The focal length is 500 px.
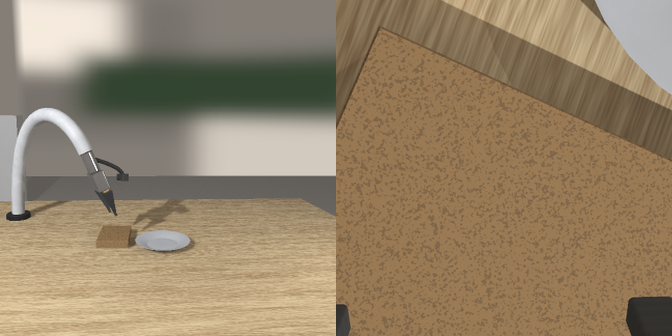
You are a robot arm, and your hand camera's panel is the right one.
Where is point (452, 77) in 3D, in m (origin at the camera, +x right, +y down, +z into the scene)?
(-0.017, -0.030, 0.165)

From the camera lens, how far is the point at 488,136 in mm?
167

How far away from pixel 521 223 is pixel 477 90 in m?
0.047

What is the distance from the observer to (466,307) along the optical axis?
0.169m

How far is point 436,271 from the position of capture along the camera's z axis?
0.167 metres

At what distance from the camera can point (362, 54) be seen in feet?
0.605

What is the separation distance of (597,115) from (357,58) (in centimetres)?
9.4

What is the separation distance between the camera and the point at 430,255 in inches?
6.57

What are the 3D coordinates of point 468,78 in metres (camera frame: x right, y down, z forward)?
(-0.012, -0.030, 0.165)

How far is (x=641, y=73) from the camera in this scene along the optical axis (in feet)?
0.652

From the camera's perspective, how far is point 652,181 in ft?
0.577

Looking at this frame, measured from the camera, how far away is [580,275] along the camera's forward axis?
0.571 feet

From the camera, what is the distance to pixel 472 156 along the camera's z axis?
16.7cm

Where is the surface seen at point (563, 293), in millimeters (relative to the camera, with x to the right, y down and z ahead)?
(21, 44, 174)
